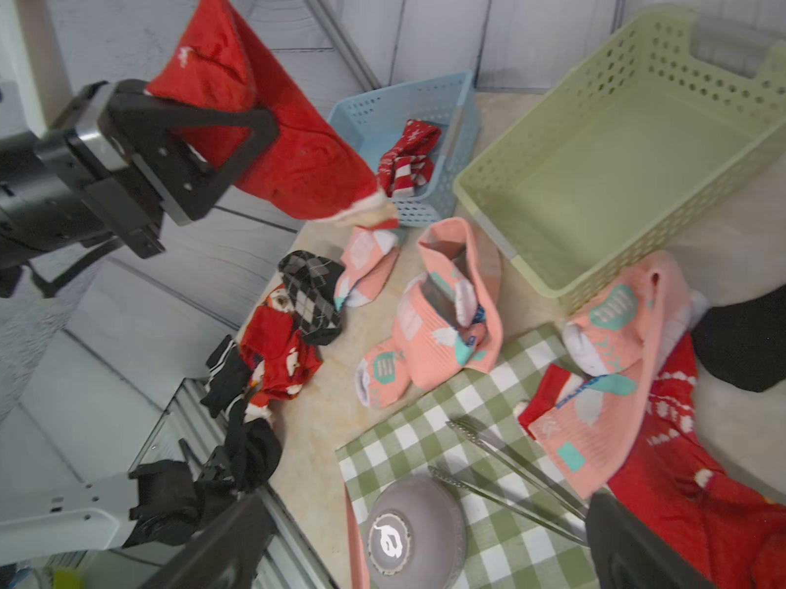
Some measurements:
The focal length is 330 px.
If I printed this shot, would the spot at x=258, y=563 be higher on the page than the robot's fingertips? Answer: no
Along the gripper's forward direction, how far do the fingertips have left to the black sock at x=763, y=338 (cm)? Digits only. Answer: 19.0
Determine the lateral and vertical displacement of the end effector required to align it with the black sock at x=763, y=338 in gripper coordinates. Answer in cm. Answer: right by 29.2, down by 5.9
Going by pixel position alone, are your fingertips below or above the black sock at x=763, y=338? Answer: below
